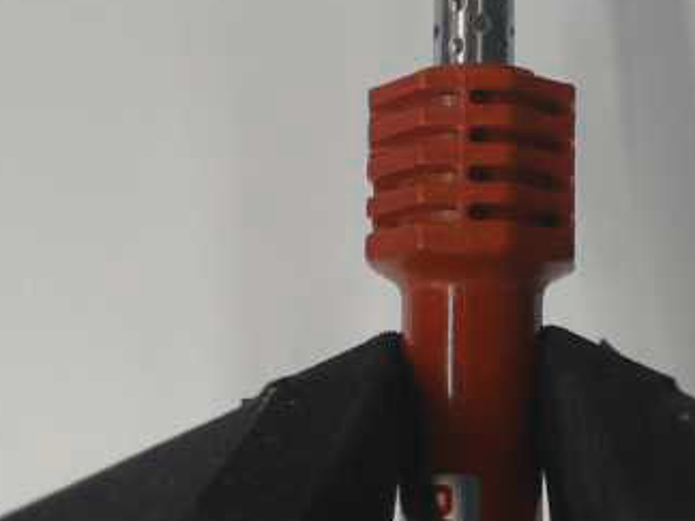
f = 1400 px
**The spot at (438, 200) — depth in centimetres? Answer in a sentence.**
Measured from the camera, the spot at (438, 200) is 15.0 cm away.

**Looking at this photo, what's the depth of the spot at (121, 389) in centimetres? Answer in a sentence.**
In camera coordinates, the spot at (121, 389) has a depth of 22.0 cm.

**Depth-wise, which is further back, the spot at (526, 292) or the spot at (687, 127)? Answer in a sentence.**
Between the spot at (687, 127) and the spot at (526, 292), the one that lies farther from the camera is the spot at (687, 127).

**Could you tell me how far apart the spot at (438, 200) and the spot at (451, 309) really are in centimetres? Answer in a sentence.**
The real-world distance between the spot at (438, 200) and the spot at (451, 309) is approximately 1.2 cm.

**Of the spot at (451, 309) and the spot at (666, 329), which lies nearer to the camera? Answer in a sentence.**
Between the spot at (666, 329) and the spot at (451, 309), the nearer to the camera turns out to be the spot at (451, 309).

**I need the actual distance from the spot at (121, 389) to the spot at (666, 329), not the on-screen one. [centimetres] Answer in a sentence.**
A straight line from the spot at (121, 389) to the spot at (666, 329) would be 8.5 cm long.

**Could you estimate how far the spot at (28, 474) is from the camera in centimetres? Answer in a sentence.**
The camera sees the spot at (28, 474) at a depth of 22.2 cm.

